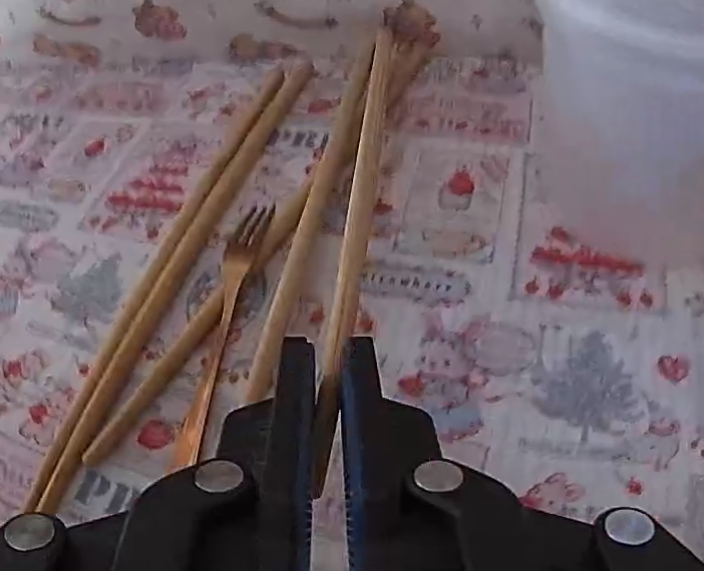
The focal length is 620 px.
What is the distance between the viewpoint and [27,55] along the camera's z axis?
0.33m

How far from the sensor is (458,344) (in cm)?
18.8

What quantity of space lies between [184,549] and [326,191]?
176 millimetres

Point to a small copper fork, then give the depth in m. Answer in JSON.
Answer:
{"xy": [226, 312], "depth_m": 0.202}

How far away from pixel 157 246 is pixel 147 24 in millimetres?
143

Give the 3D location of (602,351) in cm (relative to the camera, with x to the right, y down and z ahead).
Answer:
(7.7, 2.2, 17.8)

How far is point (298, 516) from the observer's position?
81 millimetres

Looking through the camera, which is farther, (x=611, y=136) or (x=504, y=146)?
(x=504, y=146)

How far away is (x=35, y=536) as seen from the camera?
0.225ft

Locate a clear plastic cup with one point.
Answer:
[666,90]

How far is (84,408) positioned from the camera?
18.6 centimetres

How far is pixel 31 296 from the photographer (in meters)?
0.22

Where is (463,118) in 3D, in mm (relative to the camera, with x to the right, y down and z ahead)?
(49, -71, 256)

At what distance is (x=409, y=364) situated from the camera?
0.19 m

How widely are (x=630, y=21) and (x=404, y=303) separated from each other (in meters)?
0.11

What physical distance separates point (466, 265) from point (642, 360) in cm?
6.7

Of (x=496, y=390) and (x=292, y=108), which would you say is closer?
(x=496, y=390)

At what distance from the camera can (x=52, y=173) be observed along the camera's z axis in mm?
270

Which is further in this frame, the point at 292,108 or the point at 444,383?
the point at 292,108
